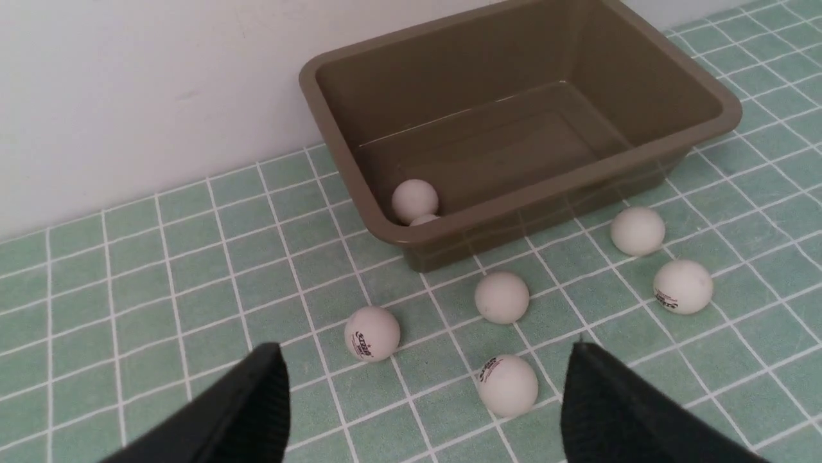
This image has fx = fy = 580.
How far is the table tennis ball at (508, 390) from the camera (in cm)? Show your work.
True span ≈ 3.9 cm
Edge pixels: (508, 355), (508, 417)
Span in the image = 417 − 355 = 62 px
Depth = focal length × true span ÷ span in the image = 580 × 3.9 ÷ 62 = 36.5 cm
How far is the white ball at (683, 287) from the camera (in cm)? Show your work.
True span ≈ 3.9 cm
Edge pixels: (683, 260), (683, 314)
Span in the image = 314 − 260 = 54 px
Depth = focal length × true span ÷ span in the image = 580 × 3.9 ÷ 54 = 41.9 cm
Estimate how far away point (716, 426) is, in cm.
38.5
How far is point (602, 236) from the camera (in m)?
0.49
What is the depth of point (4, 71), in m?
0.42
